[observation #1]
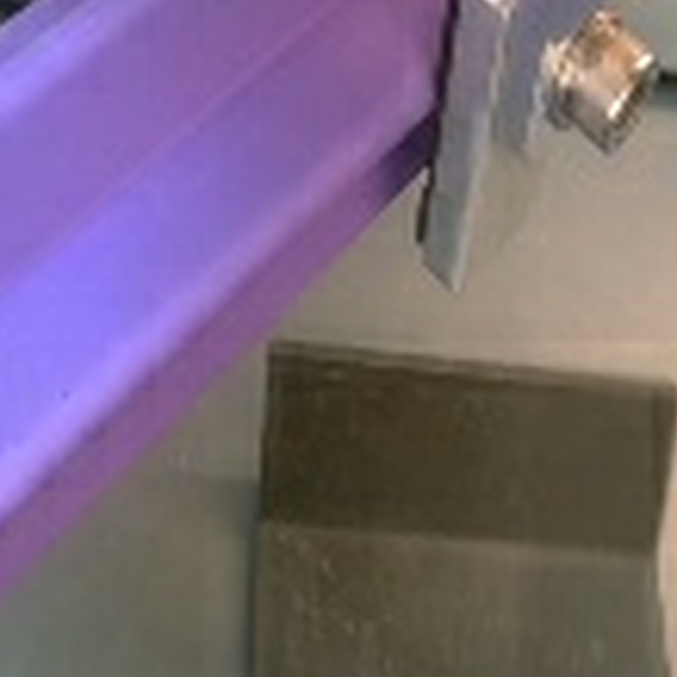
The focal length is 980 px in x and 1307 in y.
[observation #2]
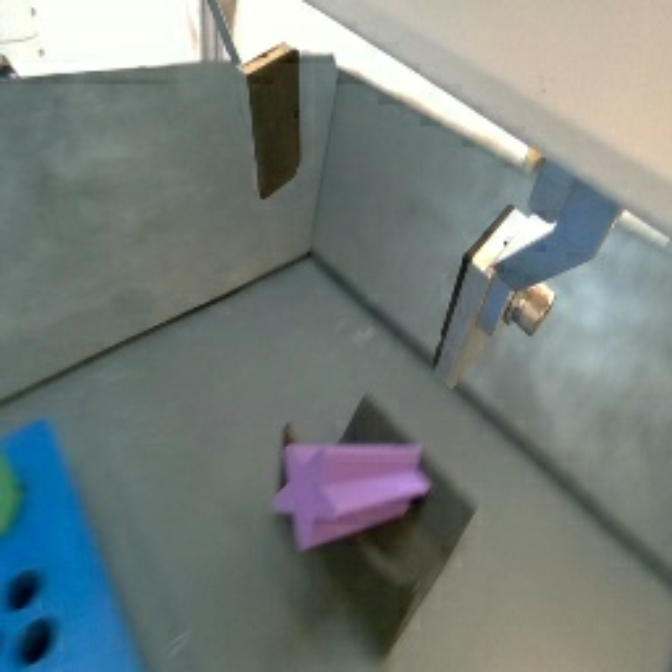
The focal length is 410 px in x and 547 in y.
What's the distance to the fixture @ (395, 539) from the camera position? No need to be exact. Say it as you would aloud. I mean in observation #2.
Thirty-three centimetres.

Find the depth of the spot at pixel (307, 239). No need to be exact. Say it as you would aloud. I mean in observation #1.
Thirteen centimetres.

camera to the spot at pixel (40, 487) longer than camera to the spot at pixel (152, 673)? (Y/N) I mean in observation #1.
N.

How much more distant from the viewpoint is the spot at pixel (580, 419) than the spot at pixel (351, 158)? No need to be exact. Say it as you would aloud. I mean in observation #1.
Sixteen centimetres.

